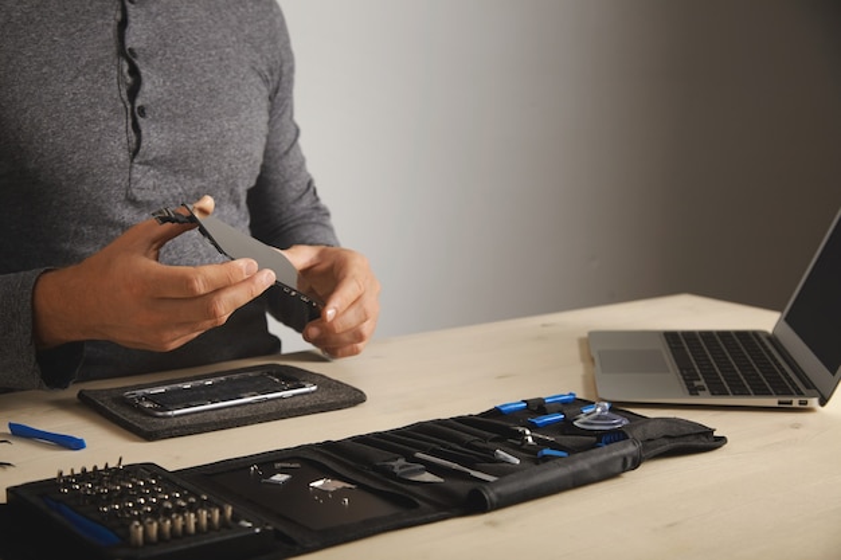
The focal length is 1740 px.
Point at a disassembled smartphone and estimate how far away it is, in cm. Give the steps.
Pixel: (219, 391)
Opposite edges: (128, 402), (317, 386)
Size in the image = √((317 - 128)² + (402 - 386)²) = 190 px
Physical size ≈ 13.9 cm
Distance from the camera = focal length · physical size / size in the image = 1740 · 13.9 / 190 = 127.3 cm
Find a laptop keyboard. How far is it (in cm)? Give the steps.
Pixel: (728, 363)
Opposite edges: (667, 343), (802, 391)
Size in the image = √((802 - 667)² + (391 - 343)²) = 143 px
Physical size ≈ 11.4 cm
Distance from the camera = focal length · physical size / size in the image = 1740 · 11.4 / 143 = 138.7 cm
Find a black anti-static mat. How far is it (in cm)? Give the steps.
Pixel: (223, 415)
Opposite edges: (83, 402), (363, 396)
Size in the image = √((363 - 83)² + (402 - 396)²) = 280 px
Physical size ≈ 19.8 cm
Distance from the camera = focal length · physical size / size in the image = 1740 · 19.8 / 280 = 123.0 cm
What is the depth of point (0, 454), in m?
1.160
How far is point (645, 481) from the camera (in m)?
1.112
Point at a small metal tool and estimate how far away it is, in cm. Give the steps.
Pixel: (456, 466)
Opposite edges: (415, 453), (495, 480)
Size in the image = √((495 - 415)² + (480 - 453)²) = 84 px
Physical size ≈ 5.3 cm
Distance from the camera = focal length · physical size / size in the image = 1740 · 5.3 / 84 = 109.8 cm
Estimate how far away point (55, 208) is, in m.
1.457
